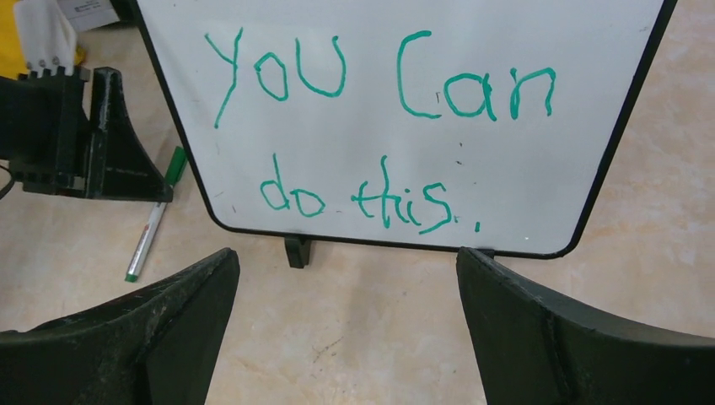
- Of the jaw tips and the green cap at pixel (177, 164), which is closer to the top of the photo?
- The green cap at pixel (177, 164) is nearer the top of the photo than the jaw tips.
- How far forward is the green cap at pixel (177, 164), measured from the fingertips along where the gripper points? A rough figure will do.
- The green cap at pixel (177, 164): 19 centimetres.
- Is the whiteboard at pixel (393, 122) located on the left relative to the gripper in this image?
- Nope
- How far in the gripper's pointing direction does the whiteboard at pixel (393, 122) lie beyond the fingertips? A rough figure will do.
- 11 centimetres.
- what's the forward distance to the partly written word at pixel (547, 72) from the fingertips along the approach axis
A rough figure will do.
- Still 11 centimetres.
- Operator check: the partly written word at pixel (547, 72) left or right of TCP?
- That's right.
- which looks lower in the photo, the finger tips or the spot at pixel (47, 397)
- In the photo, the spot at pixel (47, 397) appears lower than the finger tips.
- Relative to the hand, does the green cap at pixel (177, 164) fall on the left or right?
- Left, judging by the image.
